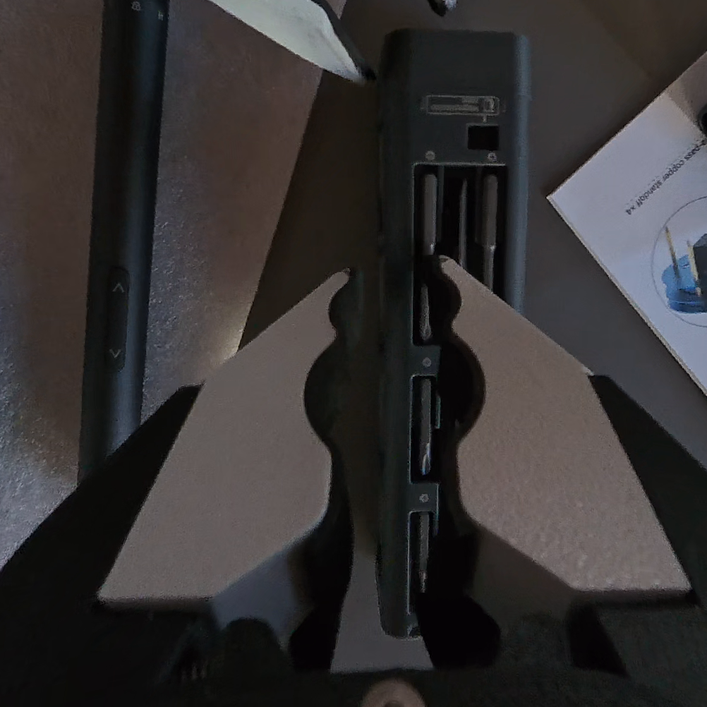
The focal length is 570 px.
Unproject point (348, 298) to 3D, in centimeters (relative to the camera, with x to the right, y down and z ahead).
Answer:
(0.0, -1.2, 12.4)

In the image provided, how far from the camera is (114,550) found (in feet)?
0.240

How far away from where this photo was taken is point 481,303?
0.114 m

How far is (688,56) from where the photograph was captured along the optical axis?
17.6cm

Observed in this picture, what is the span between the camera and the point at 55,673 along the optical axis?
0.062 m

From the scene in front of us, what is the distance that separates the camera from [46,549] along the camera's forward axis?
0.074 m

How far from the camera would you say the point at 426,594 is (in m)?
0.169

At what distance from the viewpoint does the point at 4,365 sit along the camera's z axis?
187 millimetres

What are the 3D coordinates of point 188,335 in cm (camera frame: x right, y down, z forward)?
(-5.2, -0.7, 18.8)

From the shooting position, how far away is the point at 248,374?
10.0 centimetres

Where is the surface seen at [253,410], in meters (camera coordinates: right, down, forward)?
(-0.015, 0.009, 0.092)

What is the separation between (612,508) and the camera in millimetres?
72
